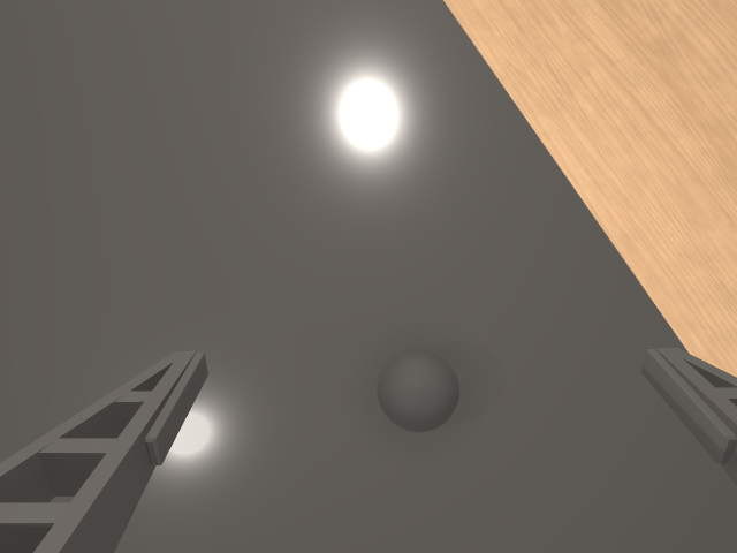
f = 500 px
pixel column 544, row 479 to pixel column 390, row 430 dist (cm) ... 13.1
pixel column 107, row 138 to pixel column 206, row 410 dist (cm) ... 29.2
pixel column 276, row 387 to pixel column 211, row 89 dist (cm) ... 30.8
